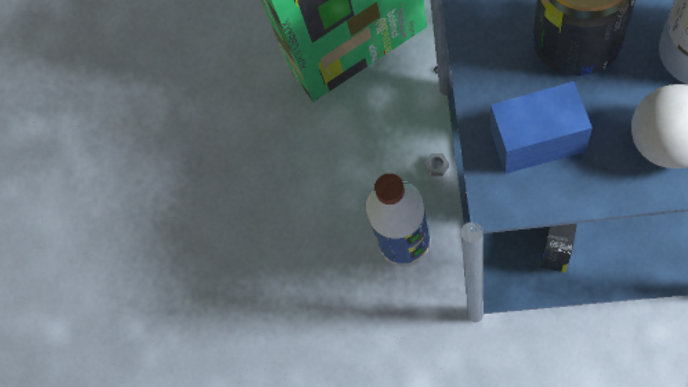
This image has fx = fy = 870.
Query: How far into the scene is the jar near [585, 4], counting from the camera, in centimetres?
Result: 67.6 centimeters
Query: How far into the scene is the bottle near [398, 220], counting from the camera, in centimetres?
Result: 92.3 centimeters
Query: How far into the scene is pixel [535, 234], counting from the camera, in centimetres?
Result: 104.4 centimeters
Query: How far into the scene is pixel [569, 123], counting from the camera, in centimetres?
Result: 70.5 centimeters
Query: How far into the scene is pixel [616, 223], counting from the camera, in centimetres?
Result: 103.5 centimeters
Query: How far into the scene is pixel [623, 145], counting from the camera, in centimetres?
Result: 74.4 centimeters
